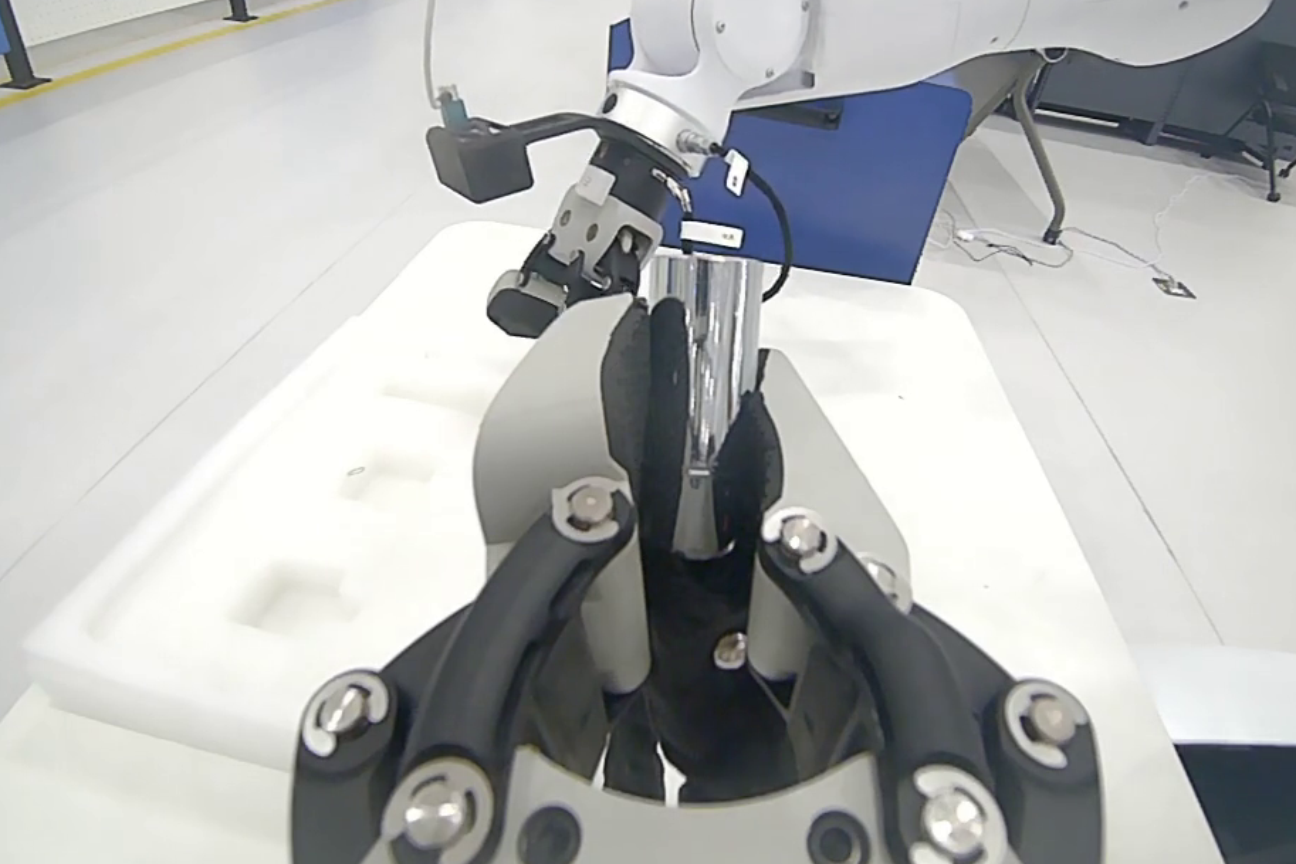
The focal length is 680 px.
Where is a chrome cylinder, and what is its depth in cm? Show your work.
Position in the image: (714, 288)
Opposite edges: (703, 254), (703, 558)
Apparent size = 558 − 254 = 304 px
Physical size ≈ 5.3 cm
Depth = focal length × physical size ÷ apparent size = 680 × 5.3 ÷ 304 = 11.9 cm
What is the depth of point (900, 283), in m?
0.84
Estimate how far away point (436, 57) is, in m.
3.55
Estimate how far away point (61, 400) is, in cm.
128.3
